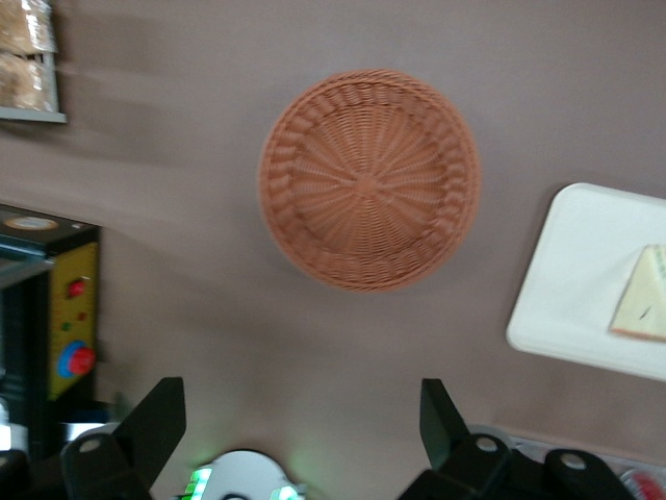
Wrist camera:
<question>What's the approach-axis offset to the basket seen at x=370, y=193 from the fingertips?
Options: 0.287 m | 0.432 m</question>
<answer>0.432 m</answer>
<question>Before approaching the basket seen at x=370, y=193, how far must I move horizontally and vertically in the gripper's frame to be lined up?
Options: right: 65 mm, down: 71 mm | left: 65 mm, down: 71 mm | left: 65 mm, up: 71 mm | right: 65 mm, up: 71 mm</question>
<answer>right: 65 mm, up: 71 mm</answer>
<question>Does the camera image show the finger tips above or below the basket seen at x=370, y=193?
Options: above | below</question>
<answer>below</answer>
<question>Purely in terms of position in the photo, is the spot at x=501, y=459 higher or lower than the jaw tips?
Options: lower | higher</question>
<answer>lower</answer>
